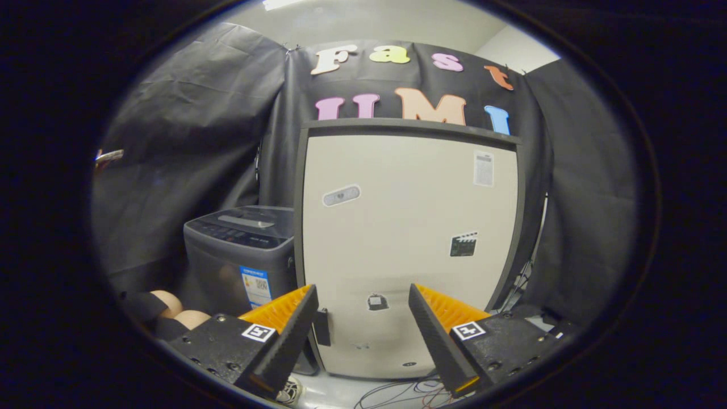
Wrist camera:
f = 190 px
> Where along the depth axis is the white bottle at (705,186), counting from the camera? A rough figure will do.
not found
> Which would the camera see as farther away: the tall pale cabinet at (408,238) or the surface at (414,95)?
the surface at (414,95)
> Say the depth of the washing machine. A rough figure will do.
9 inches
